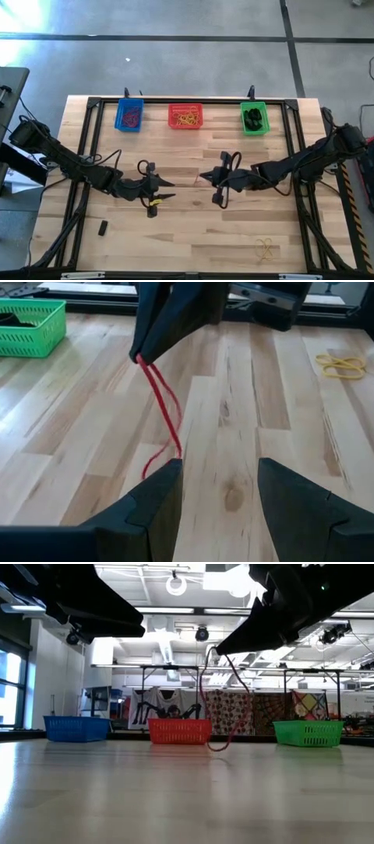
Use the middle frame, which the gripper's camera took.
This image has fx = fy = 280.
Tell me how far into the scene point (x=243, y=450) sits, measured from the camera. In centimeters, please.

Around 30.5 cm.

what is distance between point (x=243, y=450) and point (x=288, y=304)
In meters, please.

Estimated: 0.161 m.

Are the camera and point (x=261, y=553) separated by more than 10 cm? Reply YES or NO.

YES

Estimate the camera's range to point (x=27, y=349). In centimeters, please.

I'd say 44.5 cm.

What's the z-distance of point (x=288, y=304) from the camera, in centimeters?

The depth is 19.4 cm.

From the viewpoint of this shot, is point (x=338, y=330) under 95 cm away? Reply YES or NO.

YES

